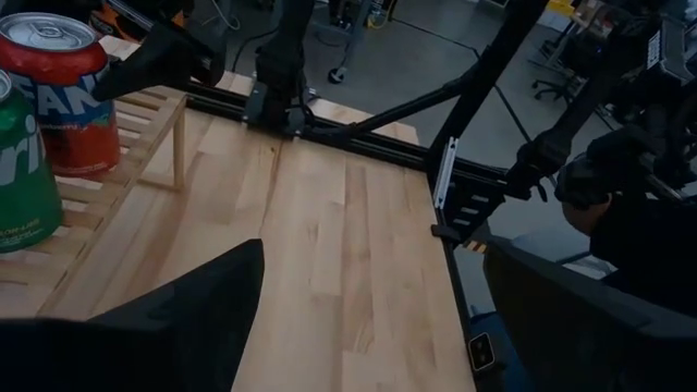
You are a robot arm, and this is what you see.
best vertical move in the frame to get away from the slim can at 54,61: down
Looking at the green aluminium can at 29,199, you'd find the gripper off to the right in this shot.
Sliding the slim can at 54,61 over to the green aluminium can at 29,199 would move it in the image in this vertical direction: down.
To avoid the slim can at 54,61, the gripper should sidestep right.
